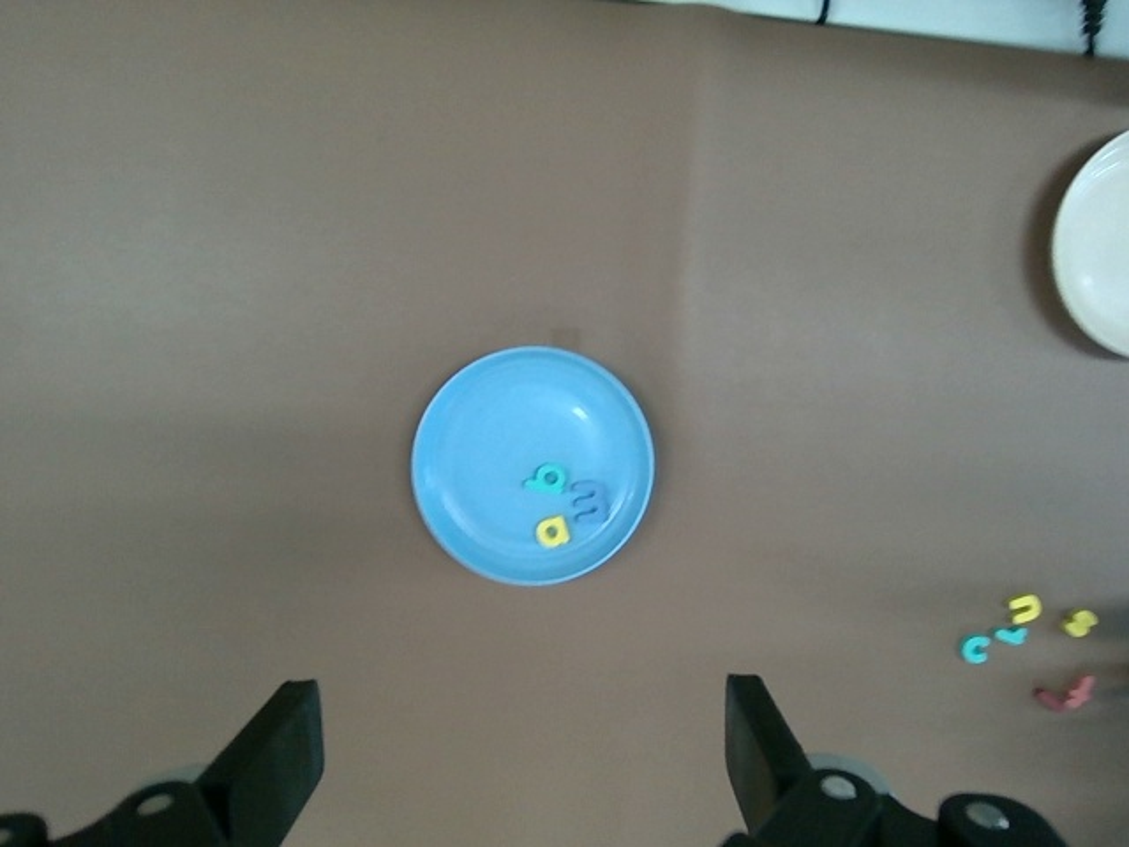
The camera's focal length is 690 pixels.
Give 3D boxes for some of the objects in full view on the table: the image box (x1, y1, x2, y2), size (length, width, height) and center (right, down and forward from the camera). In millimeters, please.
blue plate: [413, 348, 654, 586], [194, 194, 17], [-26, 36, 578] mm

